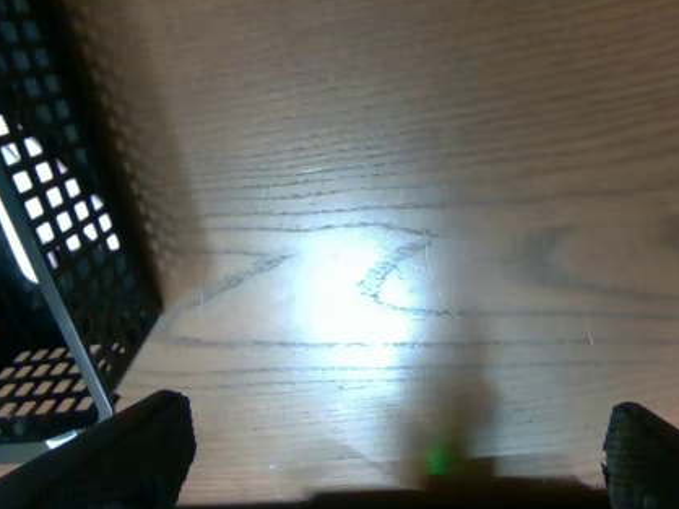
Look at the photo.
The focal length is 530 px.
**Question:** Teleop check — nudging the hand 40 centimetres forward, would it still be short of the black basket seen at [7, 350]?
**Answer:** No

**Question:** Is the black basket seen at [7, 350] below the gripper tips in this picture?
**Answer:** No

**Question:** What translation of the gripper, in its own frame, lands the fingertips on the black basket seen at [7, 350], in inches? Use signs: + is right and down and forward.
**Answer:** -9.6, 4.9, 7.8

